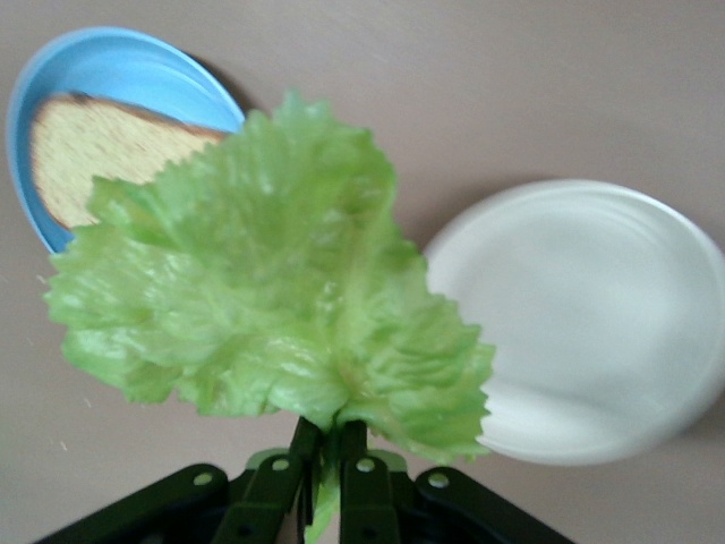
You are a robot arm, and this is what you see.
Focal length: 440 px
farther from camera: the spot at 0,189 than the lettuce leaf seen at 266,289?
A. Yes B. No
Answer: A
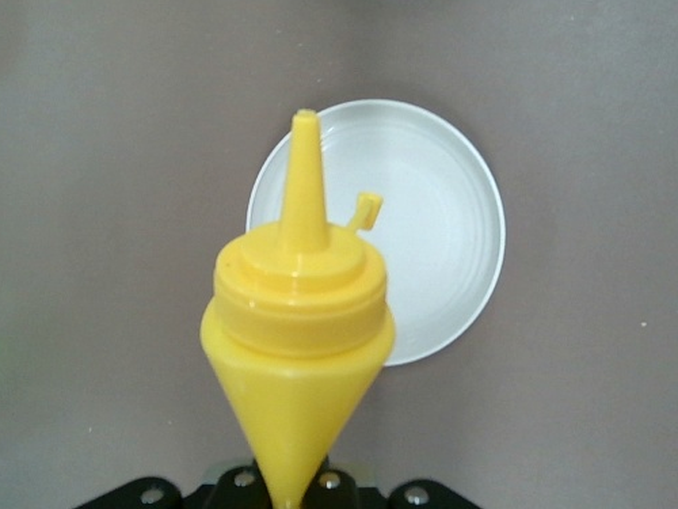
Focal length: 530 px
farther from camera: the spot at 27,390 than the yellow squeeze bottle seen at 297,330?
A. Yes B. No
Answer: A
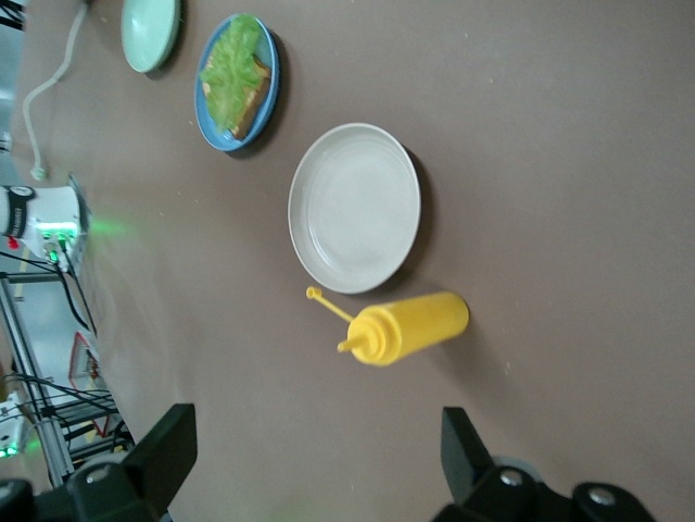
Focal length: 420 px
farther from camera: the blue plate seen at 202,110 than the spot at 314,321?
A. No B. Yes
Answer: B
